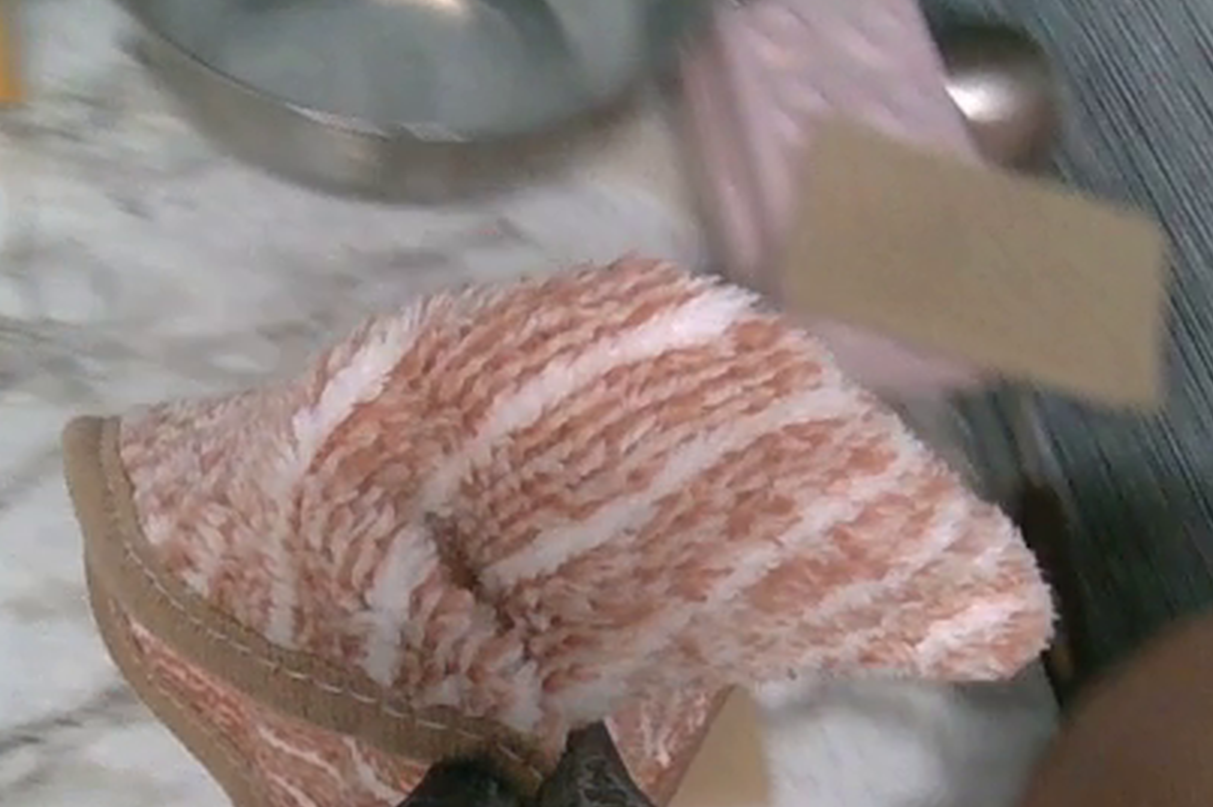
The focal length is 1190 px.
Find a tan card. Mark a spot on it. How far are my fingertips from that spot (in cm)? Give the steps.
Where the fingertips would meet: pixel (506, 723), depth ≈ 14.9 cm
Tan card: pixel (1021, 278), depth ≈ 46.0 cm
Forward = object depth − fingertip depth = 46.0 − 14.9 = 31.1 cm
Right of the fingertips ≈ 18.9 cm
Down from the fingertips ≈ -13.6 cm
Total distance = √(forward² + right² + down²) = √(31.1² + 18.9² + (-13.6)²) = 38.9 cm
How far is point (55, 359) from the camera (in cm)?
46.3
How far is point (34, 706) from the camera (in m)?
0.404
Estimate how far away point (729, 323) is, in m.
0.126
